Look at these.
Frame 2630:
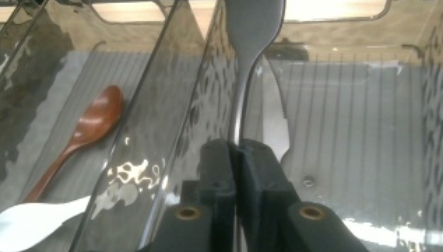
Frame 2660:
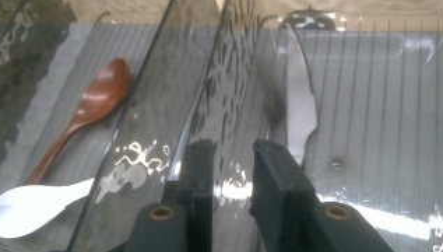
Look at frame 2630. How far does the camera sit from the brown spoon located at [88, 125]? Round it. 28 cm.
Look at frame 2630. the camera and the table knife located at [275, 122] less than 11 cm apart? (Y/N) N
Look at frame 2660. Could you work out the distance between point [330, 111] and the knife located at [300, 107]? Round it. Roughly 2 cm.
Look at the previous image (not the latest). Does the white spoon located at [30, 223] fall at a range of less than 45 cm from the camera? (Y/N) Y
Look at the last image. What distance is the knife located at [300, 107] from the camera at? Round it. Around 23 cm.
